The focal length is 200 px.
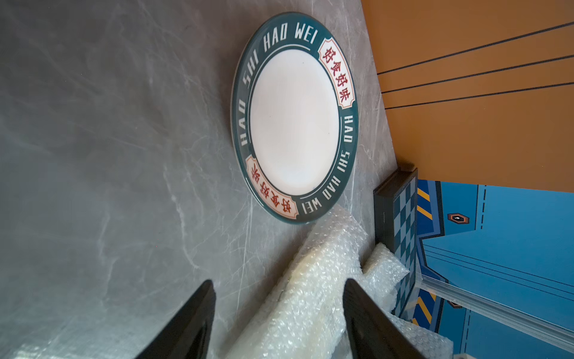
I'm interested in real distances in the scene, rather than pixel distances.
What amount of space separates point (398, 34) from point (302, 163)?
280 millimetres

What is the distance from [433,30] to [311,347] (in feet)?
1.425

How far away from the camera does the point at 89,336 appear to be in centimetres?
12.3

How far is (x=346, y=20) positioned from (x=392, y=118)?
222 millimetres

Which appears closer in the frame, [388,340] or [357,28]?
[388,340]

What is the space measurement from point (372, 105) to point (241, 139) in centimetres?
29.2

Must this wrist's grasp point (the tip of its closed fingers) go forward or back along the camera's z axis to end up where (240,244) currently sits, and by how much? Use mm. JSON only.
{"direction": "forward", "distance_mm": 99}

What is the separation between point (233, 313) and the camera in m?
0.195

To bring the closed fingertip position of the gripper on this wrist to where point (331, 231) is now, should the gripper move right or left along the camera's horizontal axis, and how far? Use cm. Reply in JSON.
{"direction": "right", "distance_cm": 6.2}

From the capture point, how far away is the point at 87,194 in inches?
4.62

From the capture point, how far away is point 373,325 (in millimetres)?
71

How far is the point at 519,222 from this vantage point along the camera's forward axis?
434 mm

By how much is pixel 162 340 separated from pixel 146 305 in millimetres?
109

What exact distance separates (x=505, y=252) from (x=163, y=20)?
804 mm

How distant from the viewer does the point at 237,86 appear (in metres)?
0.152

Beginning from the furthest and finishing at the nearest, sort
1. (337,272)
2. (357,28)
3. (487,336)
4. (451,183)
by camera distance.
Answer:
1. (487,336)
2. (451,183)
3. (357,28)
4. (337,272)

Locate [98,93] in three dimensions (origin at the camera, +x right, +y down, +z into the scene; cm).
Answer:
(-10.6, -4.5, 11.7)

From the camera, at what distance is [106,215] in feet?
0.406

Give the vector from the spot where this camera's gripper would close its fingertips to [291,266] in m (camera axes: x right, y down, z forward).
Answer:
(0.012, 0.043, 0.127)

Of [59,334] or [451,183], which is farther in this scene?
[451,183]

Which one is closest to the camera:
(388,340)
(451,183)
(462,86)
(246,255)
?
(388,340)

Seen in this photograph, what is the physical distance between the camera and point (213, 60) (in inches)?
6.29

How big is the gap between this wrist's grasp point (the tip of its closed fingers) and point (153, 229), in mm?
103

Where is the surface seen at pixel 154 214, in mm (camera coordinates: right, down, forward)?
(-89, 25, 142)

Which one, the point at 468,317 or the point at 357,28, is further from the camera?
the point at 468,317

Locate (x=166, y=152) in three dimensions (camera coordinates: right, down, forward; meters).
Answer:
(-0.082, -0.016, 0.143)

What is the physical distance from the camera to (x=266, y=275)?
0.221 metres
